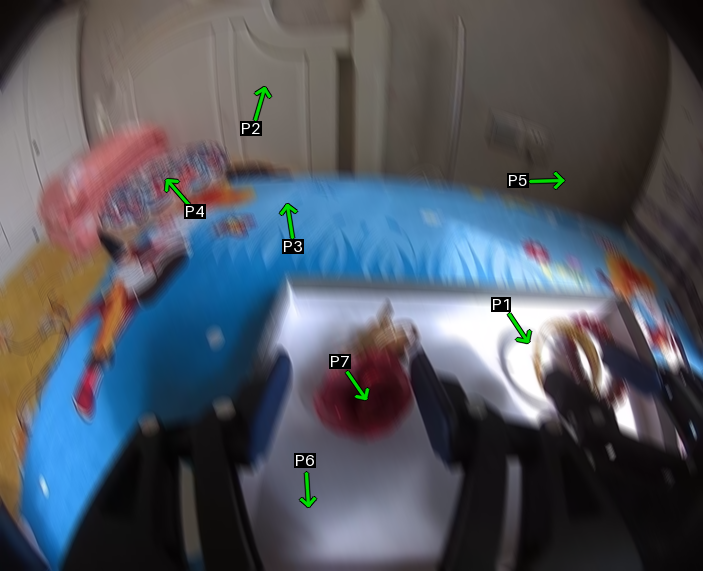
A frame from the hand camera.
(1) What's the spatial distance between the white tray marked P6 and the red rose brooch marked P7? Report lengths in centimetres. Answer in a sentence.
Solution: They're about 6.3 cm apart.
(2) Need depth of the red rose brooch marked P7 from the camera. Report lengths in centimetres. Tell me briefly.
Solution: Looks like 11.5 cm.
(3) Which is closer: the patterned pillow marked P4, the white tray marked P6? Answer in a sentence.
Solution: The white tray is in front.
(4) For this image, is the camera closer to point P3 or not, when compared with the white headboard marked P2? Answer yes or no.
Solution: Yes
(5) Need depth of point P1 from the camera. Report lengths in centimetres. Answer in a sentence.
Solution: Its depth is about 15.8 cm.
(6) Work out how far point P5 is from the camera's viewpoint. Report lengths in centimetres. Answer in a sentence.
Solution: Its depth is about 51.2 cm.
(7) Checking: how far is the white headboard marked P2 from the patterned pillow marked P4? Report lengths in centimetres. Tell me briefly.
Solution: About 38.1 cm, straight-line.
